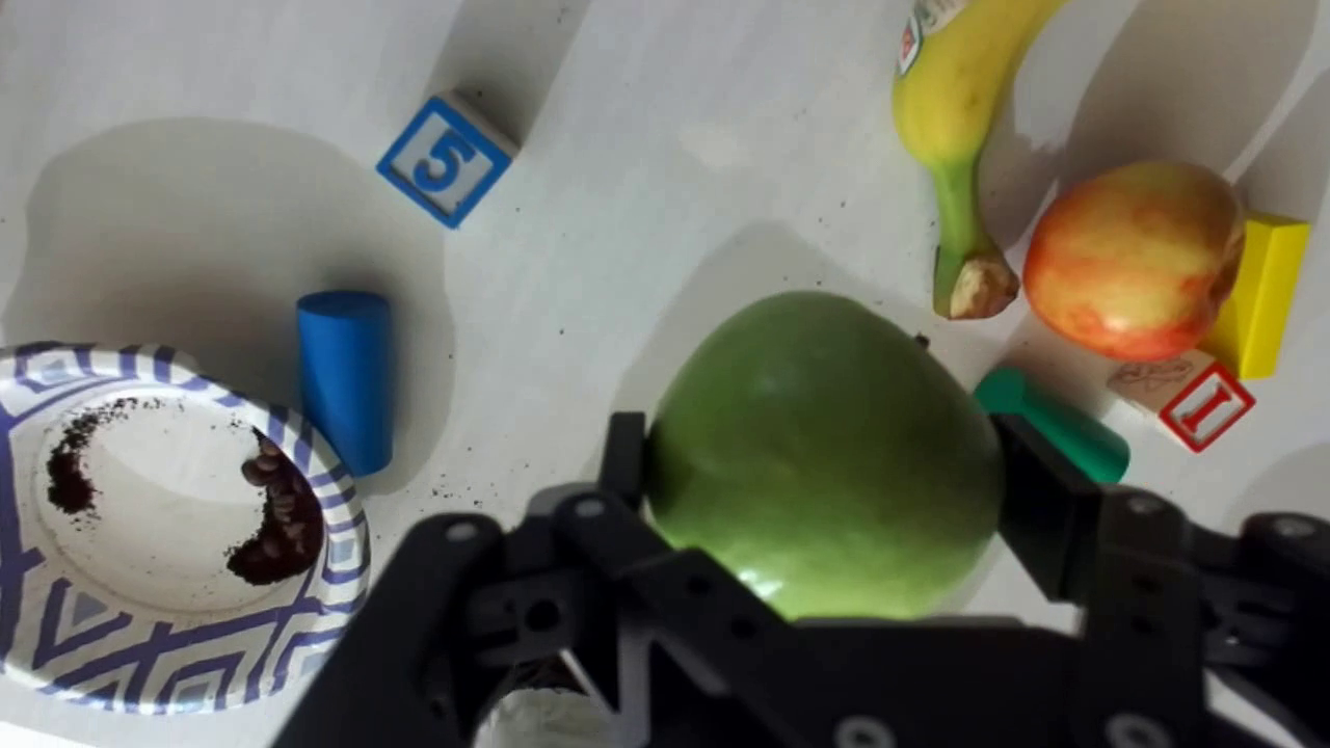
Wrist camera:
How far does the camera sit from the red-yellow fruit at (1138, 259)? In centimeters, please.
Roughly 23.4 cm.
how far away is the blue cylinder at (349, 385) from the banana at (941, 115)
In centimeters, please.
I'd say 21.2 cm.
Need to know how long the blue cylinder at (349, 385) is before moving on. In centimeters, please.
Looks like 6.4 cm.
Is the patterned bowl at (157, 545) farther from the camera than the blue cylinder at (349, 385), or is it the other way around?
The patterned bowl sits farther back.
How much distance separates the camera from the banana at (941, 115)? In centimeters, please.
That's 23.9 cm.
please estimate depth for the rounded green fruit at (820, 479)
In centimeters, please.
Roughly 13.7 cm.
